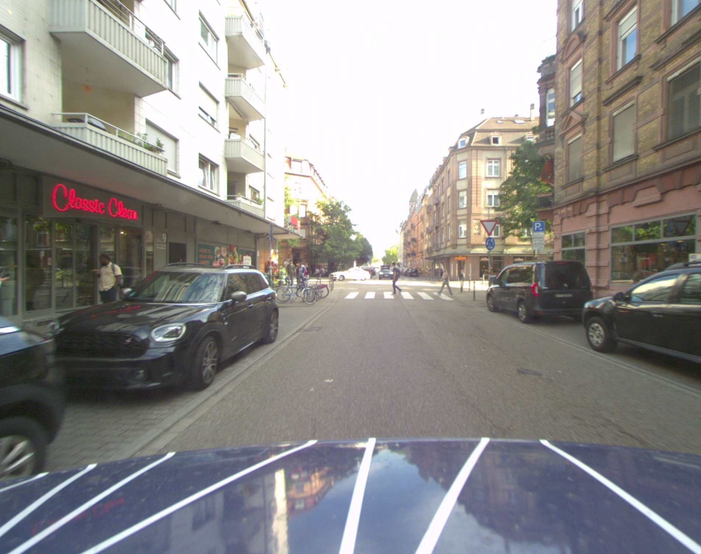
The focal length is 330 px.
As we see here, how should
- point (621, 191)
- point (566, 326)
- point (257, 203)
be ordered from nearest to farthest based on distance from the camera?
point (566, 326) → point (621, 191) → point (257, 203)

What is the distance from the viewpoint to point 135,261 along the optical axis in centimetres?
1121

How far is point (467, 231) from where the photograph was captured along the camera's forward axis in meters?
38.1

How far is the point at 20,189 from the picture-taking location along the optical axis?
744 centimetres

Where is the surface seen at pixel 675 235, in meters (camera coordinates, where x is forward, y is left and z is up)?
(15.25, -15.90, 2.03)

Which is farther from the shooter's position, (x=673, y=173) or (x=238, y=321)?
(x=673, y=173)

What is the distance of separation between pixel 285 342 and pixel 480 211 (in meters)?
35.2

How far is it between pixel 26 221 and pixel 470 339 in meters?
10.5

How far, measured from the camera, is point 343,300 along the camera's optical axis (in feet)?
54.0

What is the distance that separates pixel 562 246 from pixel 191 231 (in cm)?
1658

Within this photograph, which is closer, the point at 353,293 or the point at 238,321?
the point at 238,321

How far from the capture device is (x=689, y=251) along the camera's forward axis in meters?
13.2

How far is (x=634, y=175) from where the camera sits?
432 inches

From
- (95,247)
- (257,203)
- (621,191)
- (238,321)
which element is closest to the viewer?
(238,321)

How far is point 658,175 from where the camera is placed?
979 centimetres

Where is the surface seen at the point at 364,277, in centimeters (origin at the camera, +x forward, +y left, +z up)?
(3828, -177, -3)

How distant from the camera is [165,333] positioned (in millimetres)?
3991

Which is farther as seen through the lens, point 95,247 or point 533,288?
point 95,247

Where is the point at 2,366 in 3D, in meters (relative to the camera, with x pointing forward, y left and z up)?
(2.39, 2.29, -0.59)

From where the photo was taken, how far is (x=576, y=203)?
45.9 feet

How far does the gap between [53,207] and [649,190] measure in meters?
16.7

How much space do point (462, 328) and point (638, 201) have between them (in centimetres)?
805

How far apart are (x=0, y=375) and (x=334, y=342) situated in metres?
5.77
